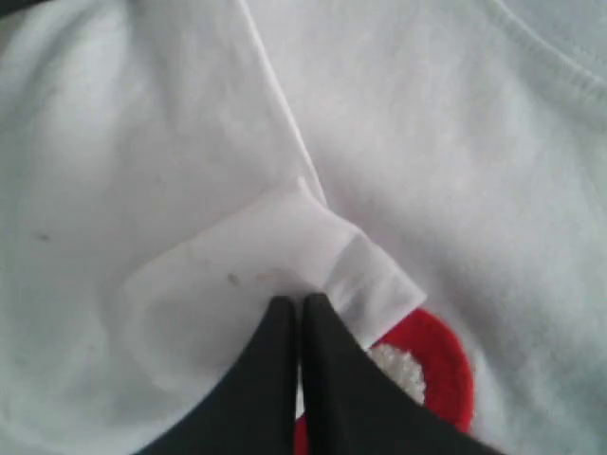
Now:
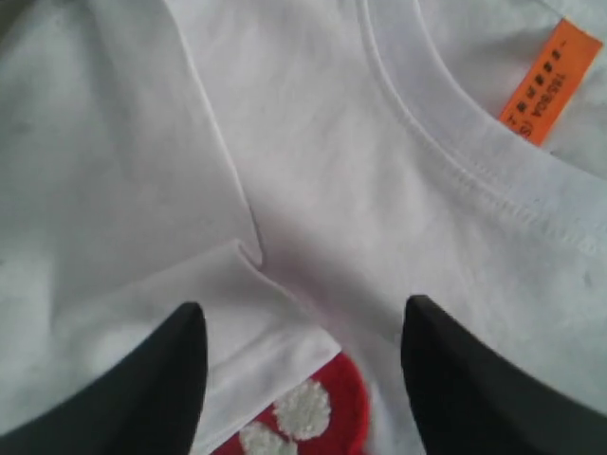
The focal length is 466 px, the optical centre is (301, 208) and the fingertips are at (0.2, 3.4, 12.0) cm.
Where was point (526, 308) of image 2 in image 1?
out of view
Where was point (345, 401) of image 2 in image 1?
[443, 374]
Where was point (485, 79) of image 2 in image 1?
out of view
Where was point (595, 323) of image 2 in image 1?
out of view
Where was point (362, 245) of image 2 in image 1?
[451, 187]
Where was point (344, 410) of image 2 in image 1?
[442, 386]
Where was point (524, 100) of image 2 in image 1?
out of view
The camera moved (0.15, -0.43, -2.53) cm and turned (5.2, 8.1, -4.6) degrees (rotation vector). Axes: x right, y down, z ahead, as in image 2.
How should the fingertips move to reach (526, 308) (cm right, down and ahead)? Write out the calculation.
Same point in image 1: out of view, so can't triangulate
Estimated depth ≈ 13.5 cm
Right of the camera = (x - centre x) · depth / focal length = (526 - 301) · 13.5 / 466 = 6.5 cm
Down from the camera = (y - centre y) · depth / focal length = (308 - 208) · 13.5 / 466 = 2.9 cm
From the fingertips = (right, down, depth) - fingertips = (6.5, 2.9, 13.5) - (0.2, 3.4, 12.0) = (6.3, -0.5, 1.5) cm
Between the fingers? no
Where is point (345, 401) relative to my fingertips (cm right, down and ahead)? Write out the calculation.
Same point in image 1: (443, 374)
Lens distortion: small
Without the rotation = (443, 374) rotated by (-5.2, -8.1, 4.6) degrees = (362, 426)
Shift in y = 426 - 401 = 25 px
Pixels from centre = 426 - 208 = 218 px
Depth = (focal length · move down - pixels from centre · move ahead) / shift = (466 · (-0.43) - 218 · (-2.53)) / 25 = (-200.38 - (-551.54)) / 25 = 351.16 / 25 = 14.0 cm
Right of the camera = (x - centre x) · depth / focal length = (345 - 301) · 14.0 / 466 = 1.3 cm
Down from the camera = (y - centre y) · depth / focal length = (401 - 208) · 14.0 / 466 = 5.8 cm
From the fingertips = (right, down, depth) - fingertips = (1.3, 5.8, 14.0) - (0.2, 3.4, 12.0) = (1.1, 2.4, 2.0) cm
Between the fingers? no
